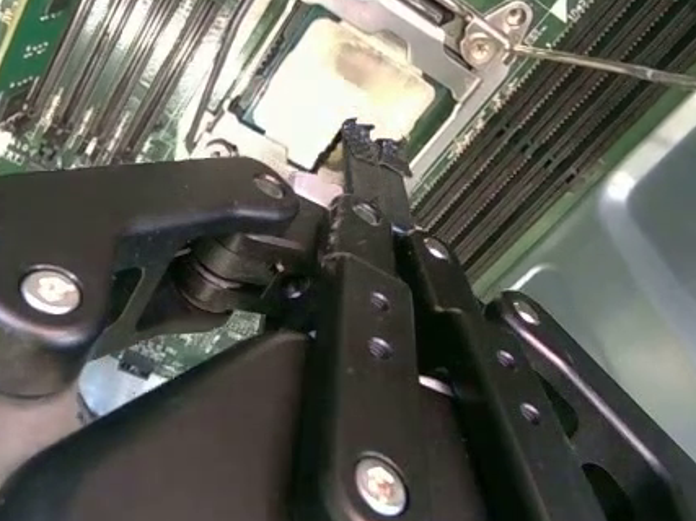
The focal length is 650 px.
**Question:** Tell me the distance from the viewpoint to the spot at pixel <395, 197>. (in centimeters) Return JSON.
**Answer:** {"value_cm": 14.6}

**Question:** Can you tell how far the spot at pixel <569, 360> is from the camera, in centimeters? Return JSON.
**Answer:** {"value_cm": 11.3}

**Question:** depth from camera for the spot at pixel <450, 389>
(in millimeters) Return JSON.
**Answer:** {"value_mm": 96}

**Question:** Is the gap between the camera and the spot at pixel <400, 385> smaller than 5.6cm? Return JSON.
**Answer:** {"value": false}

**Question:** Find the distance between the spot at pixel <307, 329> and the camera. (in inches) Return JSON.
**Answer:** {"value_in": 3.7}

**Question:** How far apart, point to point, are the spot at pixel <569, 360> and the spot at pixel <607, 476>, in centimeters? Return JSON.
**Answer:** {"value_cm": 1.9}

